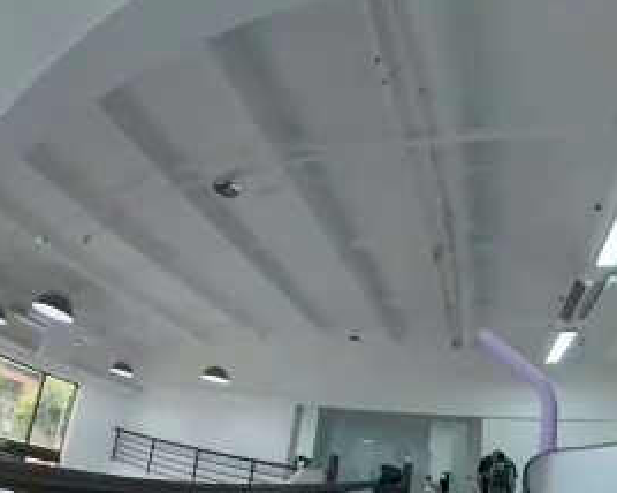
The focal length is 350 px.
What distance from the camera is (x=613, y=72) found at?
1.65m

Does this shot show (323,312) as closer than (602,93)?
No

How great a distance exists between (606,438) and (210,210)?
21.032 feet

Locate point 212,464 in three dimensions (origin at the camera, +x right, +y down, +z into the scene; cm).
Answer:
(-206.8, 407.4, 596.5)

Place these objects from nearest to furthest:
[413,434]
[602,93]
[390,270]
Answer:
[602,93] → [390,270] → [413,434]

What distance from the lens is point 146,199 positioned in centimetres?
417.5

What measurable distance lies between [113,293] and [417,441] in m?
5.94

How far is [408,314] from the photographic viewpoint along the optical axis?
5.28 m

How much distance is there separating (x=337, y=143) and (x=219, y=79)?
1.04m

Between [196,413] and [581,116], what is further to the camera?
[196,413]

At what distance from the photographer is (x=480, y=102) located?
2.20m

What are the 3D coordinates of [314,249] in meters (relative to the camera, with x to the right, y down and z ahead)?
(0.069, 0.040, 4.462)

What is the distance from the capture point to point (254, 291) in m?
5.67

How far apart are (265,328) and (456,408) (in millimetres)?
3976

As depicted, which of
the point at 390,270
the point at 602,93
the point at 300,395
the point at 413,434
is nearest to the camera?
the point at 602,93

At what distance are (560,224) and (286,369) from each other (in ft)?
17.49

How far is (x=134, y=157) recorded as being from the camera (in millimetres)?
3639

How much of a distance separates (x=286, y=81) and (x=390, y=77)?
0.85 meters

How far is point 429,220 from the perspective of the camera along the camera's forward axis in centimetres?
307.0

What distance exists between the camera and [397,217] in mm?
3559

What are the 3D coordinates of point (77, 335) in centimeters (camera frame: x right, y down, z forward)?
(-453.4, 145.8, 628.8)

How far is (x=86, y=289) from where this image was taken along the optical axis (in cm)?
600.4

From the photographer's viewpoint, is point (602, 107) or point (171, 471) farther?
point (171, 471)
